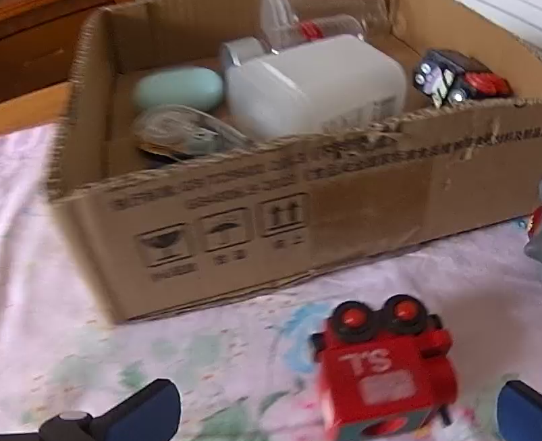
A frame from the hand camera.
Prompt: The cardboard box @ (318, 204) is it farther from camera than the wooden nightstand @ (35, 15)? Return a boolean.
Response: False

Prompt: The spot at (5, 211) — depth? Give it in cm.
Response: 29.2 cm.

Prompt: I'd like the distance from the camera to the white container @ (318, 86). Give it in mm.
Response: 253 mm.

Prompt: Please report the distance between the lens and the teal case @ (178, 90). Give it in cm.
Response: 31.1 cm.

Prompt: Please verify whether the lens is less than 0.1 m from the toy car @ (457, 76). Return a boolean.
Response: False

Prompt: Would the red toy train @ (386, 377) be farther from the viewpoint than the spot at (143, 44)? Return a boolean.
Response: False

